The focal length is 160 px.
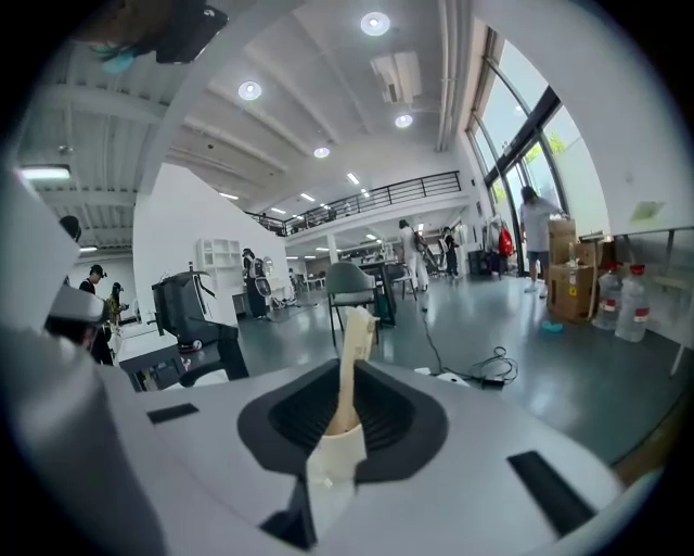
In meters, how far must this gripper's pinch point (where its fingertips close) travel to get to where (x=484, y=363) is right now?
1.26

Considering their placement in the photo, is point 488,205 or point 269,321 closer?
point 269,321

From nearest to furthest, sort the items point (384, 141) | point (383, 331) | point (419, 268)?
point (383, 331) → point (419, 268) → point (384, 141)

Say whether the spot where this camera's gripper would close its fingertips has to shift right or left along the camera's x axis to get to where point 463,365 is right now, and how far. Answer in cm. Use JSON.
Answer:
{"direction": "right", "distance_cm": 76.2}

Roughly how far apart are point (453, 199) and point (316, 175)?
5755 millimetres

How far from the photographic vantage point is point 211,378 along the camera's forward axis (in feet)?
1.12

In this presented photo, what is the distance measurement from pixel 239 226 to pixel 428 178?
252.76 inches

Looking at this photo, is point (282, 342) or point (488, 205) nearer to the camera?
point (282, 342)

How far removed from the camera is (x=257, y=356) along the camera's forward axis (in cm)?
152.0

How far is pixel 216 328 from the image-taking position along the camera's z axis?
229 millimetres

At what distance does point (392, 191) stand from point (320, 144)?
3.62 meters

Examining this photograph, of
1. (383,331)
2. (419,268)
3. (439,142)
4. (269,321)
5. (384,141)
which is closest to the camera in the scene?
(383,331)

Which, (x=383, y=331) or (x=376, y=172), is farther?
(x=376, y=172)

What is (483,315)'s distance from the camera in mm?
1546

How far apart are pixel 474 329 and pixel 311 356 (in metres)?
1.58

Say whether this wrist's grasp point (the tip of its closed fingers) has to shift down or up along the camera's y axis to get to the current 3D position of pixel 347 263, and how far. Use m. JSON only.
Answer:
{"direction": "up", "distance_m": 0.187}

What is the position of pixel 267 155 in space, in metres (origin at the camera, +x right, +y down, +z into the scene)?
(-3.572, -5.330, 5.577)

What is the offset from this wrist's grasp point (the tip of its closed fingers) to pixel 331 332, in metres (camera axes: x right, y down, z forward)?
(-0.229, 0.615, 1.864)

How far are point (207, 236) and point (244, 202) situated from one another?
21.589ft

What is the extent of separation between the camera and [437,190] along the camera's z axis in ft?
16.41

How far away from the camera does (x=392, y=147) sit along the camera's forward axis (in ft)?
17.42

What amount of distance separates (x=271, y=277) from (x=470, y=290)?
496.8 cm

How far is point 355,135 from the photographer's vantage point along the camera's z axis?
207.55 inches

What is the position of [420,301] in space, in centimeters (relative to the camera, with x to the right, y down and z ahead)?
(120.3, 37.7, 265.6)

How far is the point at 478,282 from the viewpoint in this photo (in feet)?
10.46

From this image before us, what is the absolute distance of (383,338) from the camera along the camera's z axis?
1559mm

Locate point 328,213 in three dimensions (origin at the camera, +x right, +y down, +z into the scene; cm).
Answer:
(-98.7, -294.8, 692.8)
